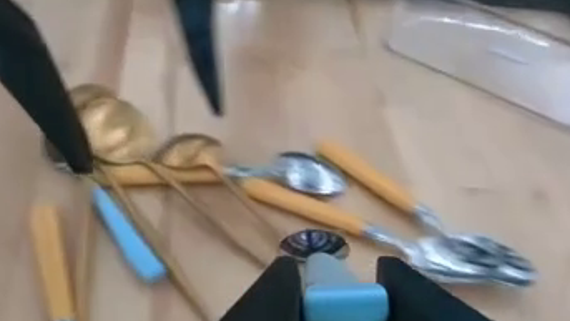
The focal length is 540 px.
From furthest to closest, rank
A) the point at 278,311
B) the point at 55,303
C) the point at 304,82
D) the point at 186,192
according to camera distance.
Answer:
1. the point at 304,82
2. the point at 186,192
3. the point at 55,303
4. the point at 278,311

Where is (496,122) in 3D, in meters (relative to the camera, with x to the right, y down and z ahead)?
(0.199, -0.036, 0.508)

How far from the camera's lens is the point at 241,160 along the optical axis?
0.423 m

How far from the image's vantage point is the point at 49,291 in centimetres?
31.3

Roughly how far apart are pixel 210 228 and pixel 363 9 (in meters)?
0.363

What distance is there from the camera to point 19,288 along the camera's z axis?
0.319 metres

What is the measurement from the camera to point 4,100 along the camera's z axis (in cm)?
43.2

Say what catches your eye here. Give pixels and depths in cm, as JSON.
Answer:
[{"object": "blue handle", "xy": [339, 305], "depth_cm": 8.8}]

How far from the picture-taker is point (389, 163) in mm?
446

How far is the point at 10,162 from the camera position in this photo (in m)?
0.387

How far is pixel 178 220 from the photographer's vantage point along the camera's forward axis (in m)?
0.372

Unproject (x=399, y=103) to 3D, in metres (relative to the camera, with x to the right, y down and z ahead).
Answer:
(0.108, -0.052, 0.507)

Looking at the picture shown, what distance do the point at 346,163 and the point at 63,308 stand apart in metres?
0.230

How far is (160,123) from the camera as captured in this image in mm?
439

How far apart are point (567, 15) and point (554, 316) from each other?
0.469 meters

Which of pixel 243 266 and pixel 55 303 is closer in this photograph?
pixel 55 303

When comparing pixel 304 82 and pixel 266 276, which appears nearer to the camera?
pixel 266 276

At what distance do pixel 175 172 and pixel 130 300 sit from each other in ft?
0.339
